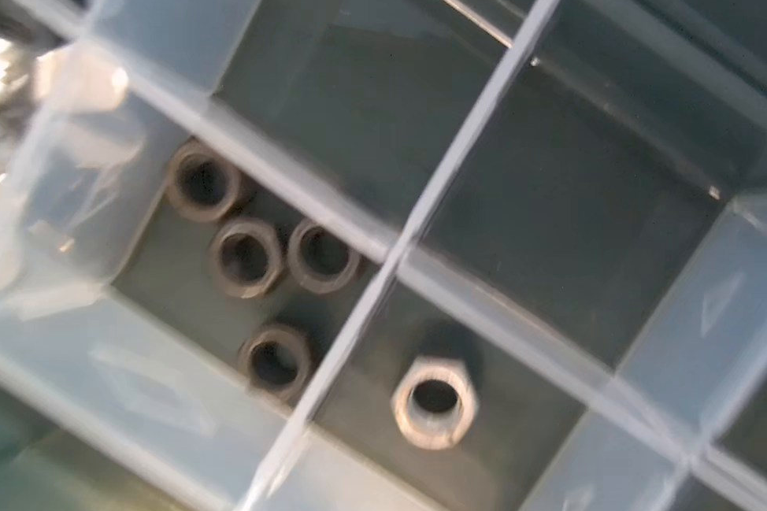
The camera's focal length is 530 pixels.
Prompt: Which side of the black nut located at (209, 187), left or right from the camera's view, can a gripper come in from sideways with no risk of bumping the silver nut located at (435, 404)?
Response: left

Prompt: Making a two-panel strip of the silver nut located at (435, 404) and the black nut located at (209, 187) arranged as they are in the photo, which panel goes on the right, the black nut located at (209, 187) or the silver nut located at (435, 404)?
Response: the silver nut

